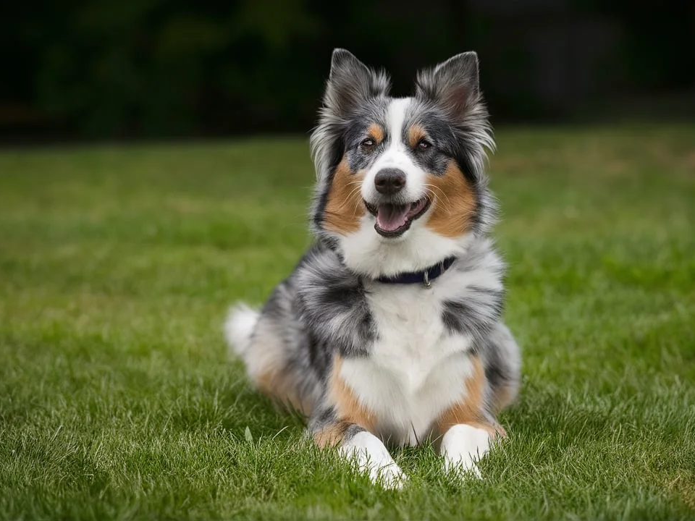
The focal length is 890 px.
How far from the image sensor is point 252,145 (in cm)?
1980

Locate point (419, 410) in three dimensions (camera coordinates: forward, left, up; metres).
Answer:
(4.37, -0.35, -0.74)

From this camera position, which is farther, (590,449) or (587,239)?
(587,239)

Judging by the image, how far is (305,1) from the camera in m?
26.1

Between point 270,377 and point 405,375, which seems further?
point 270,377

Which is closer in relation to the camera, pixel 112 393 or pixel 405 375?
pixel 405 375

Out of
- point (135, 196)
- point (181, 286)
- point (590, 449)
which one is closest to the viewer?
point (590, 449)

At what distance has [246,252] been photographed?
398 inches

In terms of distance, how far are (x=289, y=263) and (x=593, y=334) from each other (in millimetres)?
3766

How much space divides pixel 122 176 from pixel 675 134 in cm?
1066

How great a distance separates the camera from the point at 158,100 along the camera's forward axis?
2696 cm

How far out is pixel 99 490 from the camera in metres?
3.78

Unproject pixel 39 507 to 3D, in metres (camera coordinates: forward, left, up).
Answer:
(3.53, 1.19, -0.96)

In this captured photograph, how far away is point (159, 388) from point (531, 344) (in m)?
2.72

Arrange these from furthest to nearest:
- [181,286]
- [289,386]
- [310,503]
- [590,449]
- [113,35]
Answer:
[113,35]
[181,286]
[289,386]
[590,449]
[310,503]

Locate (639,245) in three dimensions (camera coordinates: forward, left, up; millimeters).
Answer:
(9229, -3062, 156)

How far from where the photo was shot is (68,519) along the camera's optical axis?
348cm

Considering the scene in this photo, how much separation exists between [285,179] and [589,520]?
12603mm

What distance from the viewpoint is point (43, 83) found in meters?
26.7

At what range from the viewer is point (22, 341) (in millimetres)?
6559

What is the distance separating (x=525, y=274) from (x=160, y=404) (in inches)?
170

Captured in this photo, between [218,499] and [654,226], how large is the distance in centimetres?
832

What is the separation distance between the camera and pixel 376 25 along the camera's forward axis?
29.7 metres
